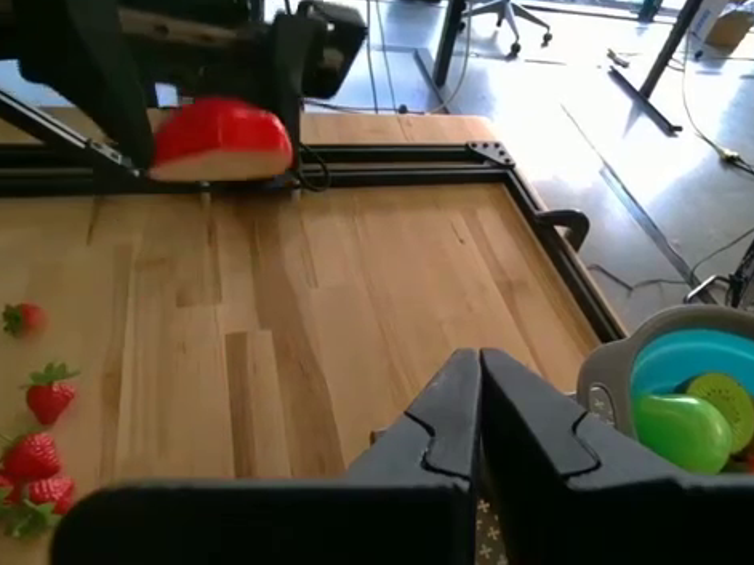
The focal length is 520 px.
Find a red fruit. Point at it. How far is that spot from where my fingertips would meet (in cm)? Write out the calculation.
Where the fingertips would meet: pixel (487, 363), depth ~ 10.9 cm
Red fruit: pixel (32, 463), depth ~ 37.0 cm
Forward = object depth - fingertip depth = 37.0 - 10.9 = 26.1 cm
Right of the fingertips ~ -30.3 cm
Down from the fingertips ~ 11.7 cm
Straight-line distance = sqrt(forward**2 + right**2 + down**2) = sqrt(26.1**2 + (-30.3)**2 + 11.7**2) = 41.7 cm
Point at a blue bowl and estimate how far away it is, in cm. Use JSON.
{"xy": [690, 351], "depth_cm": 35.4}
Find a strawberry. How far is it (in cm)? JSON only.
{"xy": [50, 394], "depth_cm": 41.0}
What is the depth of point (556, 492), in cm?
6.1
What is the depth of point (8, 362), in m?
0.440
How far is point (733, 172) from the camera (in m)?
2.897
